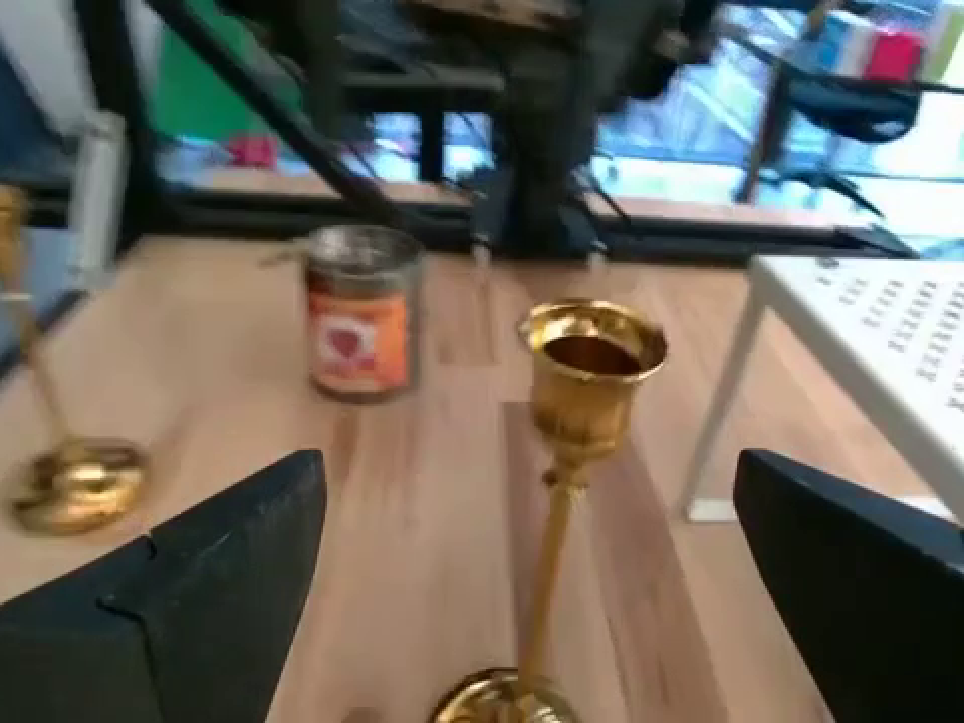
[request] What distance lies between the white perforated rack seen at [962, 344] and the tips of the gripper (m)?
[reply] 0.201 m.
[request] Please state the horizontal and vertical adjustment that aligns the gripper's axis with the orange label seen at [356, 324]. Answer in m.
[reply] 0.086 m left, 0.059 m down.
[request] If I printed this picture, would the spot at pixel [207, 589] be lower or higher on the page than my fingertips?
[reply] Lower.
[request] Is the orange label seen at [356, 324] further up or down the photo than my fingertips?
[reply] Up.
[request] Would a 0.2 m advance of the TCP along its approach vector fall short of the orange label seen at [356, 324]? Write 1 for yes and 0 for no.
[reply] 1
